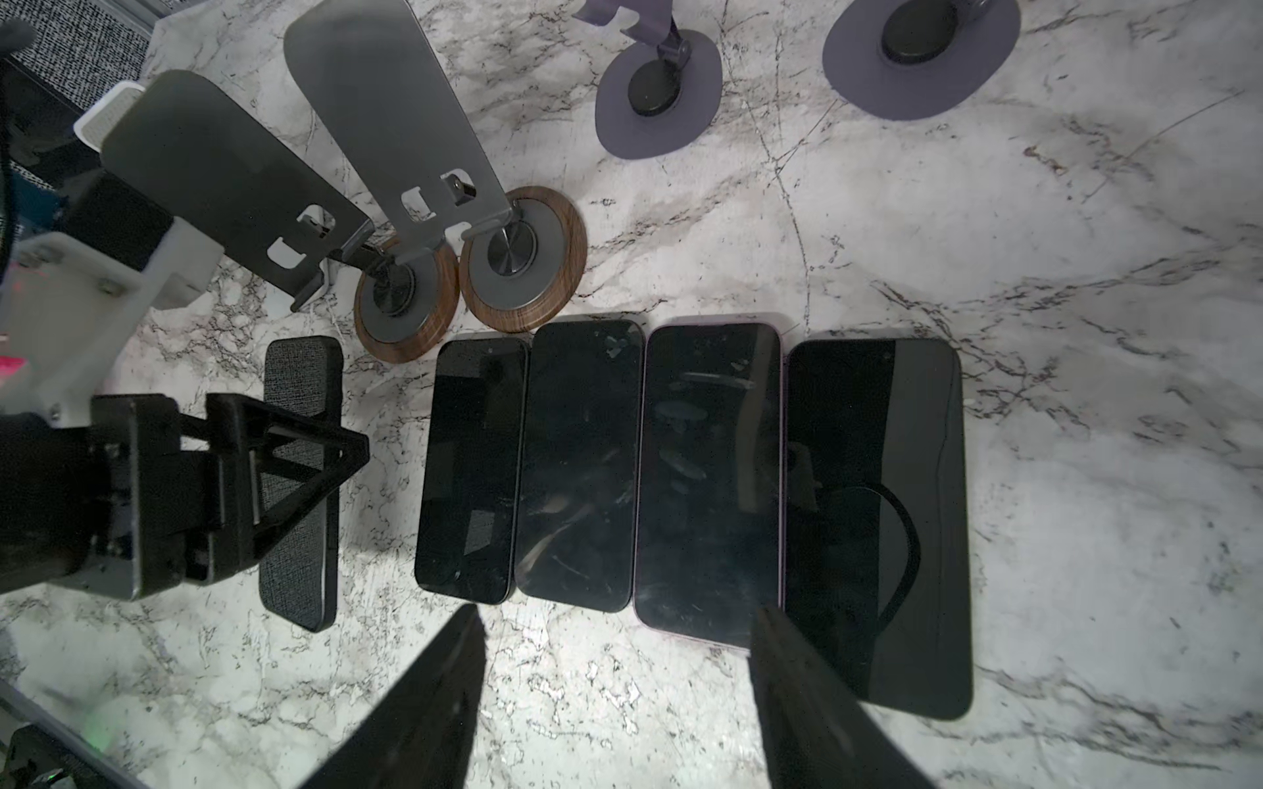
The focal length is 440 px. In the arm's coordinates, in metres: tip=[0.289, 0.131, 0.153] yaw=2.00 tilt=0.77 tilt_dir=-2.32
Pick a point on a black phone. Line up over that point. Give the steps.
Black phone: pixel (576, 502)
Spot straight below the gripper: (701, 552)
Offset right in the image ≈ -0.068 m
Offset up in the image ≈ 0.022 m
Image right, in the arm's axes = (cos(yaw), sin(yaw)) = (cos(2.00), sin(2.00)) = (-0.416, 0.909)
Image up, in the arm's axes = (-sin(yaw), cos(yaw)) = (-0.909, -0.416)
Move = offset right × image right + offset up × image up = -0.068 × (-0.416, 0.909) + 0.022 × (-0.909, -0.416) = (0.008, -0.071) m
Target = tip + move = (0.289, 0.131) + (0.008, -0.071) = (0.297, 0.060) m
Length of the move = √(0.008² + (-0.071)²) = 0.071 m
Lined up to begin with (within 0.02 m)? 0.071 ≥ 0.02, so no
